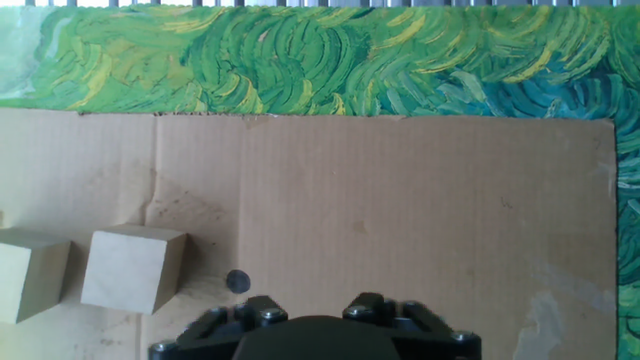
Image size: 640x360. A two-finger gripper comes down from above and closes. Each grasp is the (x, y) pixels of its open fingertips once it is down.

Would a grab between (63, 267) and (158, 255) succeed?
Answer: No

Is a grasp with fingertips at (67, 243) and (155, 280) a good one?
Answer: No

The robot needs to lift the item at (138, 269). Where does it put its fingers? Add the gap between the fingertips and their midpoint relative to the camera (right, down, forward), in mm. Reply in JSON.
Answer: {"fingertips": [[131, 315], [145, 218]], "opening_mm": 82, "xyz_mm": [-158, 78, 387]}

